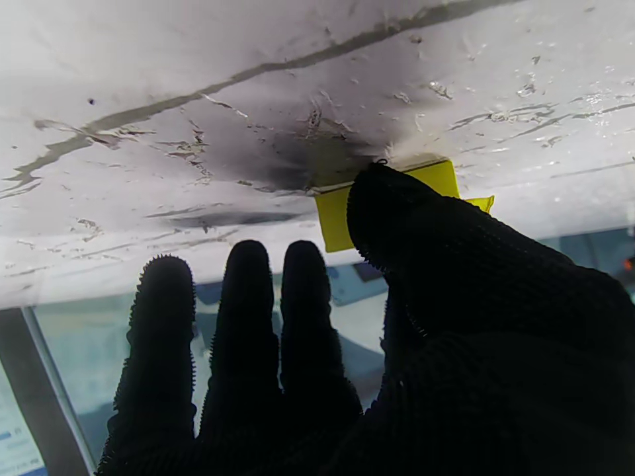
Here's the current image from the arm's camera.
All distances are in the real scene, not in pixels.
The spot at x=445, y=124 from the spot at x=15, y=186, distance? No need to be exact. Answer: 8 centimetres
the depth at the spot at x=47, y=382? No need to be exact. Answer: 45 centimetres
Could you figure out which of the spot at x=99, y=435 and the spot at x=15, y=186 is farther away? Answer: the spot at x=99, y=435
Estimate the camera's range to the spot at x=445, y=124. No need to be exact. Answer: 7 centimetres
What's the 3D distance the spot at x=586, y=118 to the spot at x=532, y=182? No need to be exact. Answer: 5 centimetres
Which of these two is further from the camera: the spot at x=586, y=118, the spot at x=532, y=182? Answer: the spot at x=532, y=182
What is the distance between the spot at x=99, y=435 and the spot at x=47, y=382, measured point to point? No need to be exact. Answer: 9 centimetres
